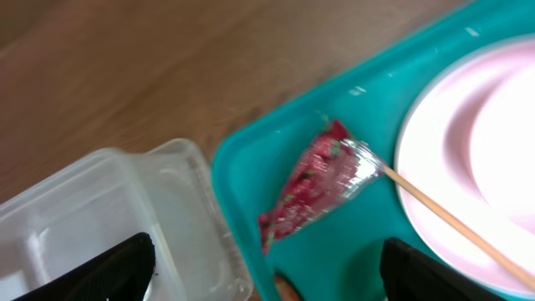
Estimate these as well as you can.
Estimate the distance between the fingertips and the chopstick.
20.7cm
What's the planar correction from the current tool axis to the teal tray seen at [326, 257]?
5.6cm right, then 13.5cm down
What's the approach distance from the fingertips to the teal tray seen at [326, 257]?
11.9cm
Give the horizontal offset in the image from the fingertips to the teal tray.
5.6cm right
